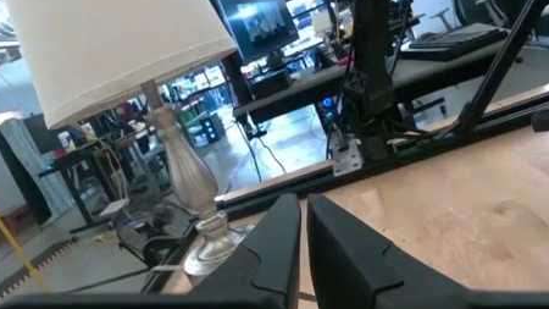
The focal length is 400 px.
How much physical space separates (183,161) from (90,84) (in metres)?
0.164

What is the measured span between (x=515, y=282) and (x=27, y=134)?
199.88 inches

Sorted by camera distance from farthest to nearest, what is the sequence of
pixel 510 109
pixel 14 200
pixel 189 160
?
pixel 14 200
pixel 510 109
pixel 189 160

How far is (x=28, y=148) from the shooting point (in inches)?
180.18

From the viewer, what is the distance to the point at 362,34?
585 mm

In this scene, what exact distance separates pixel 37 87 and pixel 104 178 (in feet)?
14.043

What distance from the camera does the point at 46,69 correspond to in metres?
0.408

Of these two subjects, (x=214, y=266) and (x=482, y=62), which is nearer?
(x=214, y=266)

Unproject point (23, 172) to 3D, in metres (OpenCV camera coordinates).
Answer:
(-3.133, 0.230, 4.806)

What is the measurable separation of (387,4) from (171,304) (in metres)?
0.597

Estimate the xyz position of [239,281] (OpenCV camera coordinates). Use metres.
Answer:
(-0.005, 0.020, 0.062)

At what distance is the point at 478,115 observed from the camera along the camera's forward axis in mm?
640

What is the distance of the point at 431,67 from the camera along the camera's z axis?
1.018m

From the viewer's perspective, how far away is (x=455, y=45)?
101.5 cm

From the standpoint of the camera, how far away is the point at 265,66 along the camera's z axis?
122.0cm

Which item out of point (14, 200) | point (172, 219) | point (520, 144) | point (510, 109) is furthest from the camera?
point (14, 200)

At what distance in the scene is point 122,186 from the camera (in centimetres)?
437.4

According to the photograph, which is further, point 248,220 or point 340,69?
point 340,69

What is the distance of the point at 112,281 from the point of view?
9.494 ft

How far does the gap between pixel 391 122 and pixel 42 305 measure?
708mm

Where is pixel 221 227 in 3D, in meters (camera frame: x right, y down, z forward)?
(-0.074, 0.100, 0.546)

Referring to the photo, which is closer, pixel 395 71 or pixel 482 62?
pixel 482 62

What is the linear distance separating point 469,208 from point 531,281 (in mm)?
145
